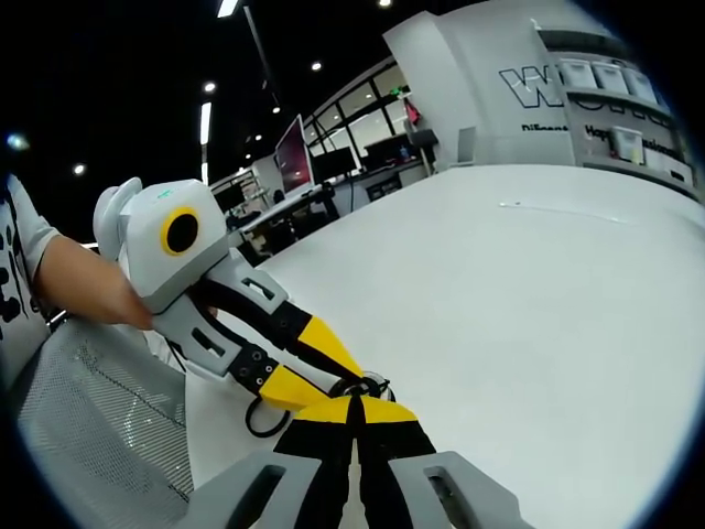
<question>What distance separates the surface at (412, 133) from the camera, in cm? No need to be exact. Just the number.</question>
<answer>207</answer>
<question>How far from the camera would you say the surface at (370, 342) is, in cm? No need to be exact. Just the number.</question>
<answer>19</answer>
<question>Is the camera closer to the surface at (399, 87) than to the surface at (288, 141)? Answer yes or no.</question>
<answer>No.</answer>
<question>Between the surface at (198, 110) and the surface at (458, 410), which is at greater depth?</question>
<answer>surface at (198, 110)</answer>
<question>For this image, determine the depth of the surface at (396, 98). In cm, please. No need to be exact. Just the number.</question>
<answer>282</answer>
